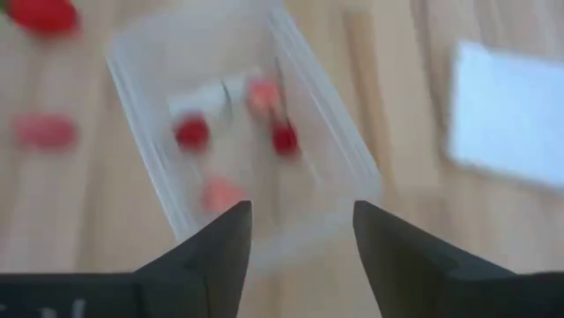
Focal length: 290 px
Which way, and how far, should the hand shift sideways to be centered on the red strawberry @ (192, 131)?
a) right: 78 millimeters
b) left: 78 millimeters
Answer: b
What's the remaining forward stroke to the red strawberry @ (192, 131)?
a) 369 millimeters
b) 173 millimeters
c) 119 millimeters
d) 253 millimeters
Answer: c
